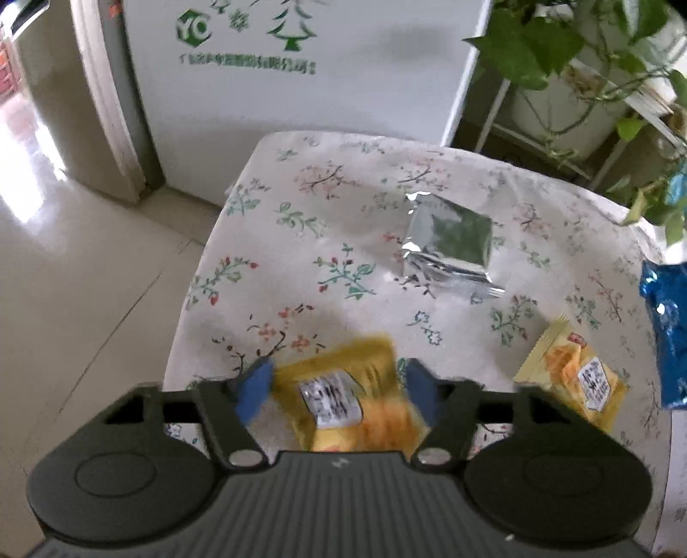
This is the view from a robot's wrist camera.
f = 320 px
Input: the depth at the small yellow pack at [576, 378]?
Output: 0.147m
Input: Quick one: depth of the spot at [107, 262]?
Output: 0.503m
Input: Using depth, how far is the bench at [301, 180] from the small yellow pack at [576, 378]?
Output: 0.243m
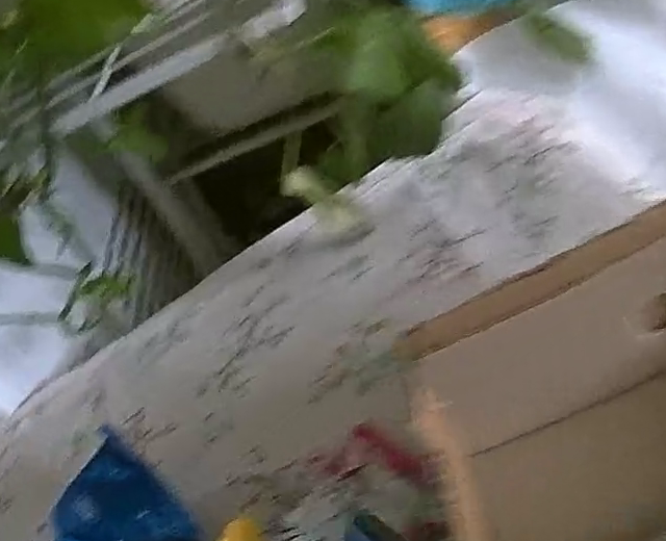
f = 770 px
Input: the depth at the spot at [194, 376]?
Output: 0.422m
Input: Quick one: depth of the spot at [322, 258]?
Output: 0.442m
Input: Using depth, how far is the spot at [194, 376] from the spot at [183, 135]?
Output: 0.315m
